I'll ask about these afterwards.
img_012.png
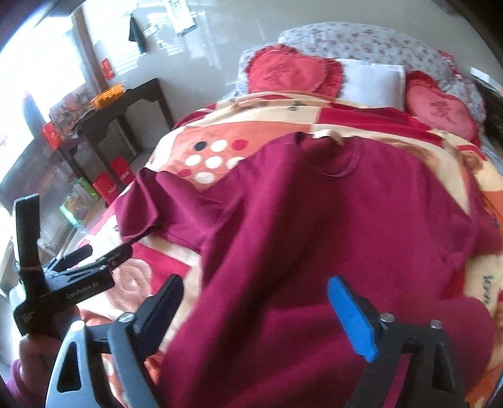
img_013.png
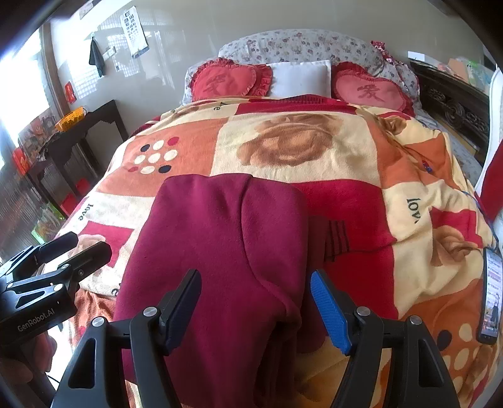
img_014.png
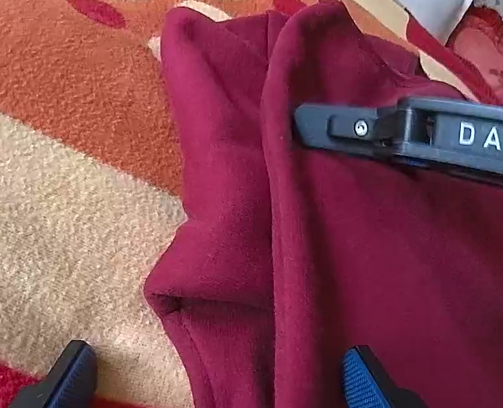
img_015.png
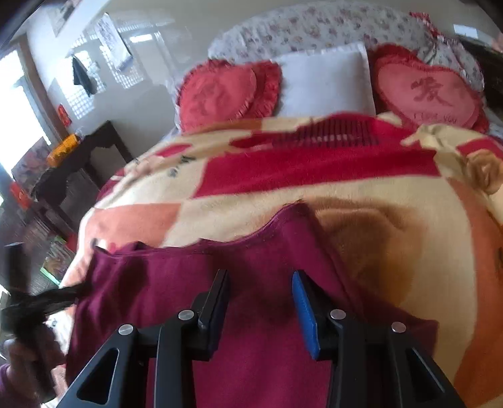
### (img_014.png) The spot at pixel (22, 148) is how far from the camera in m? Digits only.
0.121

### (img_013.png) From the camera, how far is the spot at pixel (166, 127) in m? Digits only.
0.481

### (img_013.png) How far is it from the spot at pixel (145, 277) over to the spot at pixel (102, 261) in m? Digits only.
0.050

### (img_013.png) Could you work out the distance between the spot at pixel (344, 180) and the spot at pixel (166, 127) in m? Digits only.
0.496

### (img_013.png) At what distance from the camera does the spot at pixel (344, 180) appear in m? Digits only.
0.260

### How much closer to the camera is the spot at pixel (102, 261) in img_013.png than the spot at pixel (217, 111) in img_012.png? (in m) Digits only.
0.408

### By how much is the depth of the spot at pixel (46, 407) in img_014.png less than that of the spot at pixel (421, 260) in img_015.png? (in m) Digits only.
0.041

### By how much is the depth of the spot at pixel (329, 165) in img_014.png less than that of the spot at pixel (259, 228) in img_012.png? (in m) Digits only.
0.055

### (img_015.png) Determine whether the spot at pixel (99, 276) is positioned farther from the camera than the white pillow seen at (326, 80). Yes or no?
no

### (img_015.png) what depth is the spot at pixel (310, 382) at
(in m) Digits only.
0.076

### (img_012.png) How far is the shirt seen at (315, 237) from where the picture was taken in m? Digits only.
0.209

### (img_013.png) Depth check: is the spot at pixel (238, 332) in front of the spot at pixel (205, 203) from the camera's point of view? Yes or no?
yes

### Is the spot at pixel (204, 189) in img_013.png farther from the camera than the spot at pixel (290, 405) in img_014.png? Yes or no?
yes

